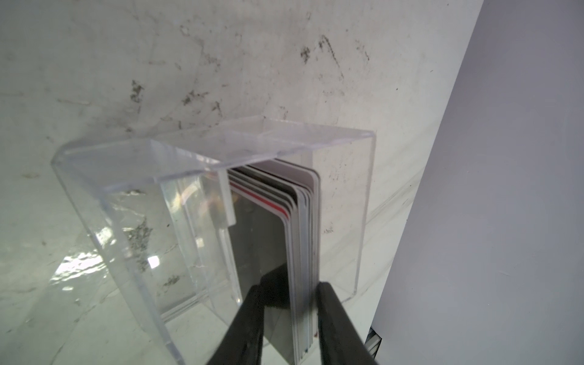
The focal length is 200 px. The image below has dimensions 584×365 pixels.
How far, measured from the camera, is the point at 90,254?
97mm

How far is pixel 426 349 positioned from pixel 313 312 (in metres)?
0.46

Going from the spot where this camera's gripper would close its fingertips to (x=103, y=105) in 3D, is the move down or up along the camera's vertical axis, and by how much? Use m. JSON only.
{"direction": "up", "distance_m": 0.078}

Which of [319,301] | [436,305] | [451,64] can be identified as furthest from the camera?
[436,305]

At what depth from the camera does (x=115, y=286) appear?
10.7 cm

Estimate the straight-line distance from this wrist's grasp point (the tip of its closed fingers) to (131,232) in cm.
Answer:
8.5

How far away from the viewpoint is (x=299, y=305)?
0.281 ft

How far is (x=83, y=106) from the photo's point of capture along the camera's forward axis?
8.1 cm

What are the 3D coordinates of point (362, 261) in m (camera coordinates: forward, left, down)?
(0.279, -0.101, 0.105)

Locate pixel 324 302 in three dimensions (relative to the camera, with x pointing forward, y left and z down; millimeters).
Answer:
(80, -14, 45)

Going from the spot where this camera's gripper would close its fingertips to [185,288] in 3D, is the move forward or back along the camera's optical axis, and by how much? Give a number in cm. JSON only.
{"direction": "forward", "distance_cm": 3.7}

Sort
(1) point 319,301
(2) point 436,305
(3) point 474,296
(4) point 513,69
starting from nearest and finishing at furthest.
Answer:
(1) point 319,301
(4) point 513,69
(3) point 474,296
(2) point 436,305

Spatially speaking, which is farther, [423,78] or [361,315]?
[361,315]

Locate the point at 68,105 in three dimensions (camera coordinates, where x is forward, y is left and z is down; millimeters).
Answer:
(78, 84, -26)

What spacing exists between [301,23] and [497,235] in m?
0.39

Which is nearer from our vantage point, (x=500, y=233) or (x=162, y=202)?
(x=162, y=202)

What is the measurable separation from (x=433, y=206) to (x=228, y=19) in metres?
0.40

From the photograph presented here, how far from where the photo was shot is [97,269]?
0.10 meters

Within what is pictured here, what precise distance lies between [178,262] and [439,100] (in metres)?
0.33

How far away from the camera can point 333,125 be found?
0.539ft

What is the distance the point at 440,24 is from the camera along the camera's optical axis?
0.21 meters

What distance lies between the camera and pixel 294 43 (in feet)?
0.41

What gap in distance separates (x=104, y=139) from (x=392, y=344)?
1.877 feet

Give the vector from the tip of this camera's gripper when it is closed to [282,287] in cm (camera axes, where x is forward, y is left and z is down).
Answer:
(-0.9, 0.3, -0.8)

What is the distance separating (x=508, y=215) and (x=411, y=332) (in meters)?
0.27

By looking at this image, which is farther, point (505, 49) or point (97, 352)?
point (505, 49)

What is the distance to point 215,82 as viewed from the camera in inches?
4.15
